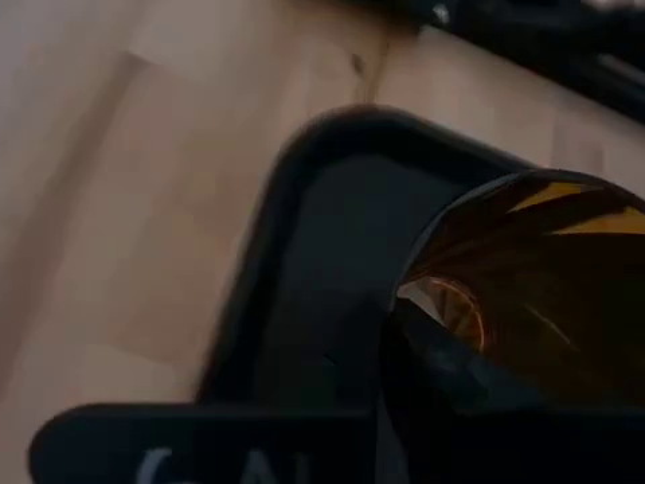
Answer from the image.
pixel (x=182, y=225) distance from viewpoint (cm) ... 23.0
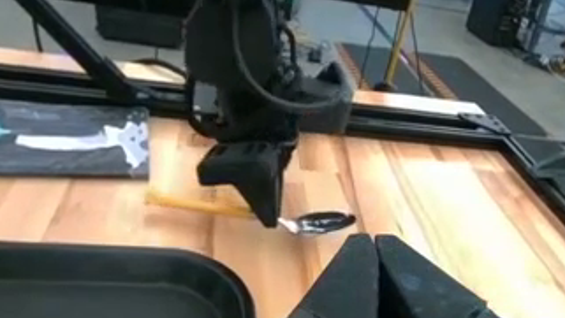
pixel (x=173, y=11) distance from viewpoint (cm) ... 110.0
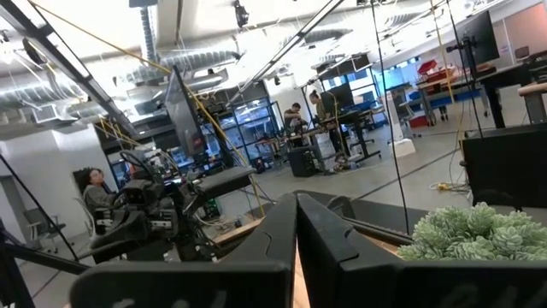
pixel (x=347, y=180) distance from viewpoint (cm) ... 408.7
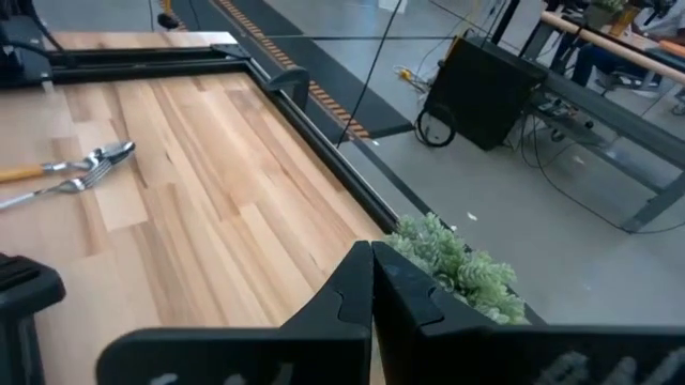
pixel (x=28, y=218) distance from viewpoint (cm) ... 35.4
